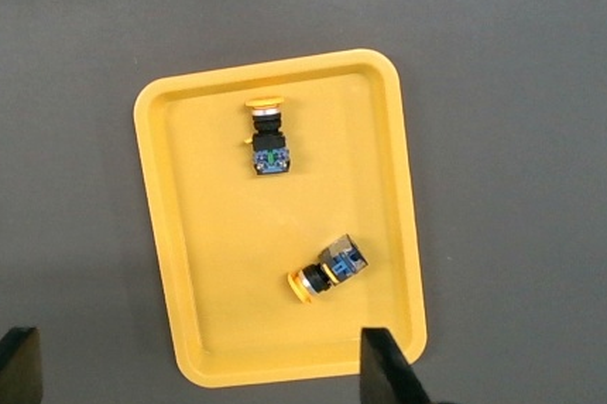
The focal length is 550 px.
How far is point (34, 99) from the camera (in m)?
0.593
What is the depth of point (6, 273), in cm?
62.4
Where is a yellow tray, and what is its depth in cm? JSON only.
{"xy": [232, 229], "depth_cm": 58.9}
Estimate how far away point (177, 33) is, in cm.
56.9
